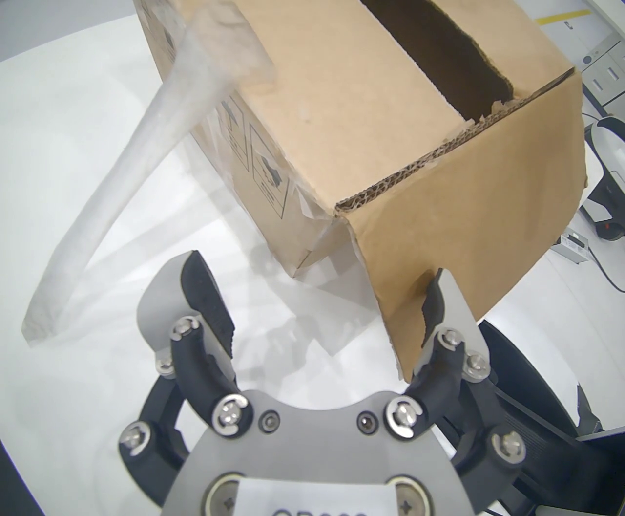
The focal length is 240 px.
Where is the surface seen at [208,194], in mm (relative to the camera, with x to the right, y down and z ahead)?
(-117, -69, 248)

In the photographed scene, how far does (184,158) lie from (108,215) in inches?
5.77

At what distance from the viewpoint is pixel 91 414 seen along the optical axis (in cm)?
18.1

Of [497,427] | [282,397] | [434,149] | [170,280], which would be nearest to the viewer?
[497,427]

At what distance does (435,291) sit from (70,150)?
1.179 ft

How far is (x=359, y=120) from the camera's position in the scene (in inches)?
4.33

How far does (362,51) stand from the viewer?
0.120 m

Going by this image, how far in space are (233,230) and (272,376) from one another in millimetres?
152

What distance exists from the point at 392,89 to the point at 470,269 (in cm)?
11.5

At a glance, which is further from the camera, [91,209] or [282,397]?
[282,397]

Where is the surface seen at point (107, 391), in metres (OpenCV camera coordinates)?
(-0.182, 0.114, 0.188)

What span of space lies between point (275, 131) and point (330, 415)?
0.105 m

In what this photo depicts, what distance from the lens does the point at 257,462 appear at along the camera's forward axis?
0.051 metres

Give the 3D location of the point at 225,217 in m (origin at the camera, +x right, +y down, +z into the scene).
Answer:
(-0.098, -0.043, 0.246)

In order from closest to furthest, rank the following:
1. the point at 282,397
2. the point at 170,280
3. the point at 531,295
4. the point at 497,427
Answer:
the point at 497,427 → the point at 170,280 → the point at 282,397 → the point at 531,295

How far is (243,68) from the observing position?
0.313 ft

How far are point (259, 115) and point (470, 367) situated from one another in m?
0.129

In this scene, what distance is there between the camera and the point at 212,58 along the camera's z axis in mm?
94

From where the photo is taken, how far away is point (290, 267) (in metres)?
0.212

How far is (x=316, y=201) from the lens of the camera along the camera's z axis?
0.096m

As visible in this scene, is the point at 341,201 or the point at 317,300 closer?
the point at 341,201

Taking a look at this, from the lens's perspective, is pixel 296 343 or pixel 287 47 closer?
pixel 287 47

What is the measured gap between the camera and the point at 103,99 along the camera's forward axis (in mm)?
244
